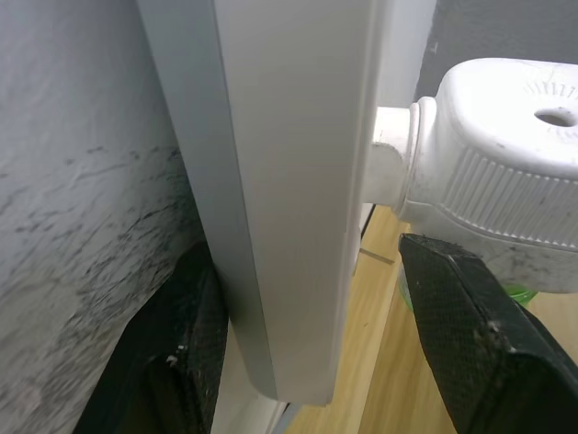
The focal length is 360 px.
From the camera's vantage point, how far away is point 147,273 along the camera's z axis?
0.087 meters

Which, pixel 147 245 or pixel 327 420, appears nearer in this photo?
pixel 147 245

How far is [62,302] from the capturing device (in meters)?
0.068

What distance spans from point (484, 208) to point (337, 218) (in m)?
0.041

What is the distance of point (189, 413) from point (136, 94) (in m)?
0.058

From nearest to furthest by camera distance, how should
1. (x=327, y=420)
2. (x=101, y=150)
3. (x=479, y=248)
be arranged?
(x=101, y=150), (x=479, y=248), (x=327, y=420)

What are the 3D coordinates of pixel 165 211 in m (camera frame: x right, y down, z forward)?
(-0.029, -0.001, 0.085)

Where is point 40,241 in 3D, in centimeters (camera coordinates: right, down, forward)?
(-4.2, 0.4, 6.1)

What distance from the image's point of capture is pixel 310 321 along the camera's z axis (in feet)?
0.271

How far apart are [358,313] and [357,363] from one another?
0.189ft

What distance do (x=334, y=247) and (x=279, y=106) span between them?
0.091 feet

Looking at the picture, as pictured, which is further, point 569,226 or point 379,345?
point 379,345

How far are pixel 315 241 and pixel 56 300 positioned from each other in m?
0.050

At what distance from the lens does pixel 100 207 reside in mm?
69

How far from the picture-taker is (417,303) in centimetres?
8.4

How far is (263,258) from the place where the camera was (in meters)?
0.071

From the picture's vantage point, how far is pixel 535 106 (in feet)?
0.273

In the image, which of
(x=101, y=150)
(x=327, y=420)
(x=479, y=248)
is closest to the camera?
(x=101, y=150)

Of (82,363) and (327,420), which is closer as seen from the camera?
(82,363)

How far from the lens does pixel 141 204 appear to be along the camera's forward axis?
0.077m

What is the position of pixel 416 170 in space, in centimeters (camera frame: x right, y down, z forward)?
(3.1, -1.1, 8.8)

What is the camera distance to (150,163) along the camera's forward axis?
0.075 meters

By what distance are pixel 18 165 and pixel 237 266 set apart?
40 mm
